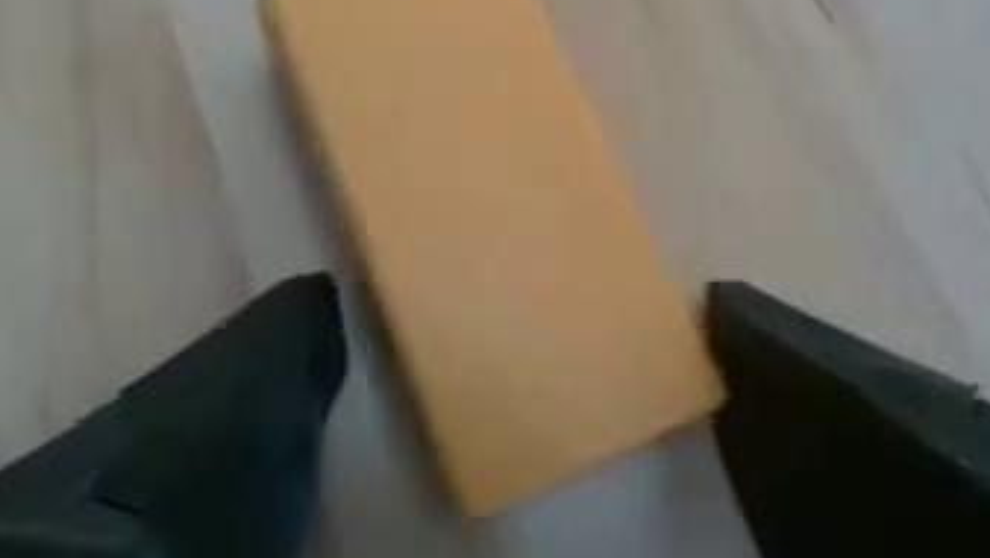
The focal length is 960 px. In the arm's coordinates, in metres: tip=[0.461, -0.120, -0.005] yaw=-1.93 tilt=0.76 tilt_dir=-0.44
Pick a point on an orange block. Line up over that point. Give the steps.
Orange block: at (483, 212)
Where the gripper would land: (519, 324)
Gap right in the picture ≈ -0.007 m
Gap up in the picture ≈ 0.007 m
Picture right, in the arm's axes = (cos(yaw), sin(yaw)) = (cos(-1.93), sin(-1.93)) = (-0.352, -0.936)
Picture up, in the arm's axes = (-sin(yaw), cos(yaw)) = (0.936, -0.352)
Move = gap right * picture right + gap up * picture up = -0.007 * (-0.352, -0.936) + 0.007 * (0.936, -0.352) = (0.009, 0.004) m
Target = tip + move = (0.461, -0.120) + (0.009, 0.004) = (0.470, -0.116) m
Distance to move = sqrt(0.009^2 + 0.004^2) = 0.010 m
Lined up to begin with (within 0.02 m)? 0.010 < 0.02, so yes
